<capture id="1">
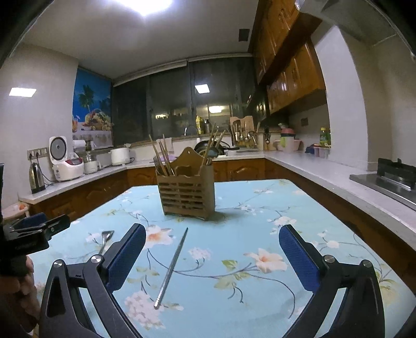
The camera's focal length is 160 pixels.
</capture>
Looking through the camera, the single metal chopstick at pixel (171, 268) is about 229 millimetres away.
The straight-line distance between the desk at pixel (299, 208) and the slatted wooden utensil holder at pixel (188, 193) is 309 millimetres.
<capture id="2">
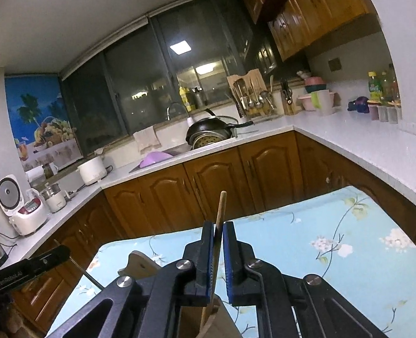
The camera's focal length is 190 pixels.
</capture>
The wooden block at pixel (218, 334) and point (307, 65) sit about 2125 millimetres from each other.
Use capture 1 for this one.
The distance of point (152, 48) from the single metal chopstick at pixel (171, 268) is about 2327 millimetres.
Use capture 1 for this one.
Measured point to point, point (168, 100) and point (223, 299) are 2423 millimetres apart.
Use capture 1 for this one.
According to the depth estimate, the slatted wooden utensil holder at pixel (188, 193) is 401 millimetres from the camera.
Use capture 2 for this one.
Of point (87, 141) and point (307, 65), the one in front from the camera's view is point (307, 65).
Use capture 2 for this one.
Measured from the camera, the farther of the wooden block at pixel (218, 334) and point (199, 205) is point (199, 205).
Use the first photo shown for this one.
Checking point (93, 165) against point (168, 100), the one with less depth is point (93, 165).
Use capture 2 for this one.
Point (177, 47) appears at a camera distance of 1661 millimetres.
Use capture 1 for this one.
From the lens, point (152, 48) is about 1471 millimetres away.
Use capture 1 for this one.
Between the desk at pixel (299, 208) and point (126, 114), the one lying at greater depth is point (126, 114).
